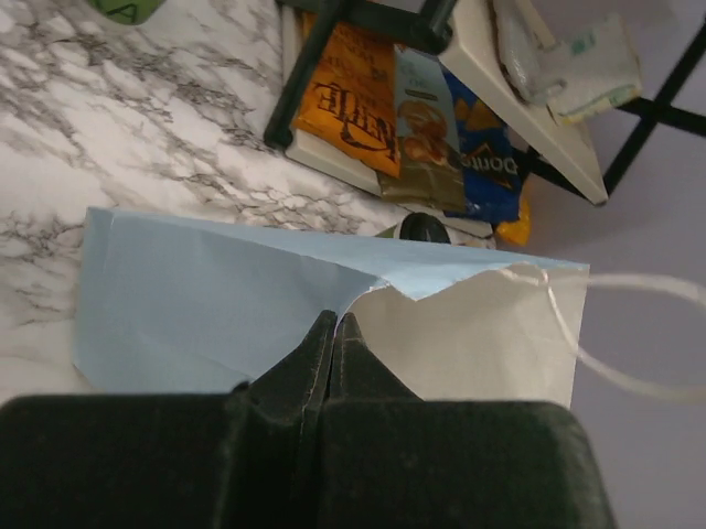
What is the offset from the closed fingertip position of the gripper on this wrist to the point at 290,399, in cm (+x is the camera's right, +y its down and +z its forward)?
(-0.5, 0.5, -7.1)

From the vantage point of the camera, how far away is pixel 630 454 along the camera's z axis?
0.678 meters

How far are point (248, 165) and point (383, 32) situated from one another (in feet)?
0.618

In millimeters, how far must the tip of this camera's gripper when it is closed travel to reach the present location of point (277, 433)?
106

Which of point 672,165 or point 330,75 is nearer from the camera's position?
point 330,75

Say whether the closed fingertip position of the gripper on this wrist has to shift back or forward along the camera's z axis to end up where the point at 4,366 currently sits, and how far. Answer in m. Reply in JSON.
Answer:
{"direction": "forward", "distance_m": 0.126}

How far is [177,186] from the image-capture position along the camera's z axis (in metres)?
0.393

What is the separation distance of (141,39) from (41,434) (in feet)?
1.535

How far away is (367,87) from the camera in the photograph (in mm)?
555

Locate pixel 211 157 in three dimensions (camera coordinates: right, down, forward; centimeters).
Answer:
(-14.4, -11.2, 42.7)

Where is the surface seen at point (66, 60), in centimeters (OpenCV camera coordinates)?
(-23.4, -17.0, 34.6)

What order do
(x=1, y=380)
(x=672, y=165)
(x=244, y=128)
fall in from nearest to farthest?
(x=1, y=380), (x=244, y=128), (x=672, y=165)

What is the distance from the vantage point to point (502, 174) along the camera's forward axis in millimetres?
752

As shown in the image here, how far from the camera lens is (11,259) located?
290 mm

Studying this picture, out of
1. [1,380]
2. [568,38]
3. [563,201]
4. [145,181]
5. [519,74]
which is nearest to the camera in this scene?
[1,380]

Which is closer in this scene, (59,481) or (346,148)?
(59,481)

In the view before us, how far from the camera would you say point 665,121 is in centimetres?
64.7

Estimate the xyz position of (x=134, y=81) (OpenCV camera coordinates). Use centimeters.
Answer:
(-20.0, -17.0, 38.5)

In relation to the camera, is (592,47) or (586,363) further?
(586,363)

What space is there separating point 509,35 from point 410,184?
22.8cm

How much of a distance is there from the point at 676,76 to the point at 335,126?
21.63 inches

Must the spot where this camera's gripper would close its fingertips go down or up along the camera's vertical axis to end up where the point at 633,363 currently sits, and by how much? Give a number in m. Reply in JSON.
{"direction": "down", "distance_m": 0.136}

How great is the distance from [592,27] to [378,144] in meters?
0.275

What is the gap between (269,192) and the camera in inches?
18.64

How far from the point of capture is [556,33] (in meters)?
0.692

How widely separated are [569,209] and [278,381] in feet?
2.932

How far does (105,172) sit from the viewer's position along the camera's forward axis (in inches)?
13.73
